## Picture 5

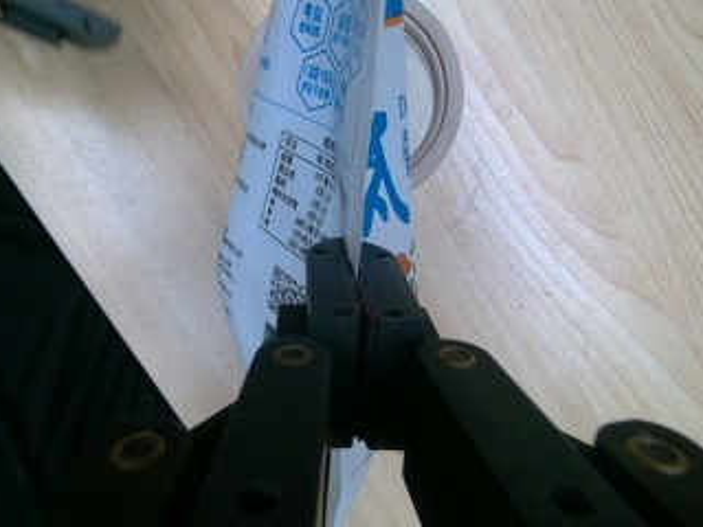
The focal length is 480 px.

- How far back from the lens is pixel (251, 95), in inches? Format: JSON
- {"value_in": 6.4}
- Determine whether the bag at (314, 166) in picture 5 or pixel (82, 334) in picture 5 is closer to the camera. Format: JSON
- {"value": "bag at (314, 166) in picture 5"}
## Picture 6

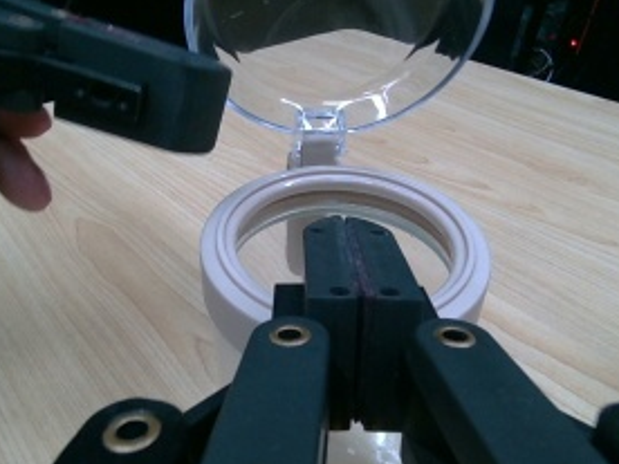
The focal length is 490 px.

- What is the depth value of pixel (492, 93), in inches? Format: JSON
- {"value_in": 18.7}
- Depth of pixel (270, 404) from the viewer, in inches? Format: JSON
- {"value_in": 2.3}
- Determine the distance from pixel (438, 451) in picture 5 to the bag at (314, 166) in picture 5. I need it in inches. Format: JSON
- {"value_in": 3.3}
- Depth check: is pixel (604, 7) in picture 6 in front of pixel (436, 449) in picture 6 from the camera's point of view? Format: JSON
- {"value": false}
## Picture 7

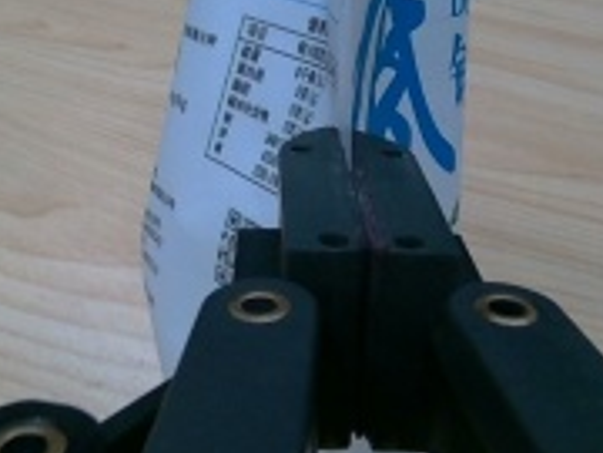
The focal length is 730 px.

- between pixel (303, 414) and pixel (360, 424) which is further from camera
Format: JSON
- {"value": "pixel (360, 424)"}
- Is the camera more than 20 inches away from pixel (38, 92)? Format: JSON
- {"value": false}
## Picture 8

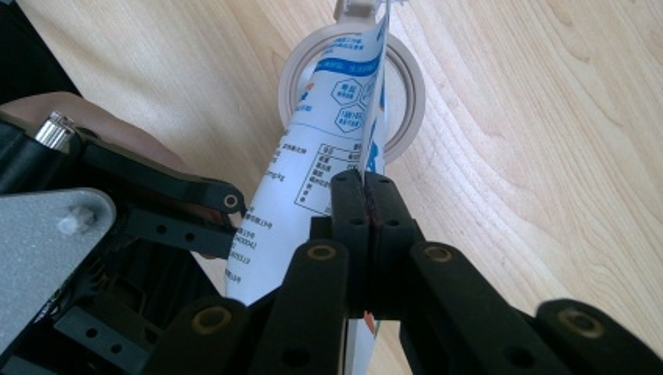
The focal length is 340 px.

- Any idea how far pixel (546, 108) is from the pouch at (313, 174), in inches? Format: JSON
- {"value_in": 9.8}
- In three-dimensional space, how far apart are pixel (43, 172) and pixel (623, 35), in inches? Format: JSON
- {"value_in": 15.6}
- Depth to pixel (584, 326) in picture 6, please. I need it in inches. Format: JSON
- {"value_in": 9.2}
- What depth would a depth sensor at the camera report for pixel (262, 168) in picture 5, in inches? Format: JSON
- {"value_in": 5.4}
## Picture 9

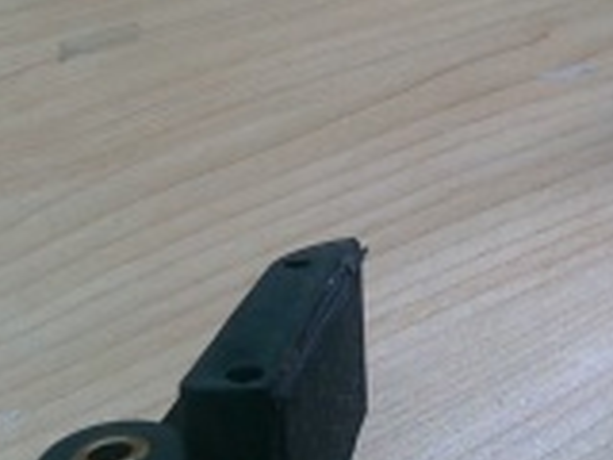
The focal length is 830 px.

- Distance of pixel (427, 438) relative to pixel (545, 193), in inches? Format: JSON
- {"value_in": 2.8}
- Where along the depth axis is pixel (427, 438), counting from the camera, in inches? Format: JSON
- {"value_in": 5.5}
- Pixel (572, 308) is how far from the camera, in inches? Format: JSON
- {"value_in": 6.2}
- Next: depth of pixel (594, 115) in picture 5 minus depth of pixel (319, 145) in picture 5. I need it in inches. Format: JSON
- {"value_in": 5.6}
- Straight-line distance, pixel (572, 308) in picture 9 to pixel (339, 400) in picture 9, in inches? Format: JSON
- {"value_in": 3.3}
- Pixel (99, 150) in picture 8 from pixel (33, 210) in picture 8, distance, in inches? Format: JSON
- {"value_in": 1.2}
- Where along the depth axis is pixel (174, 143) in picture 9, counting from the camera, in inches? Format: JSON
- {"value_in": 8.0}
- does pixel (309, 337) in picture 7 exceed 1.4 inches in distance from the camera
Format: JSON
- {"value": true}
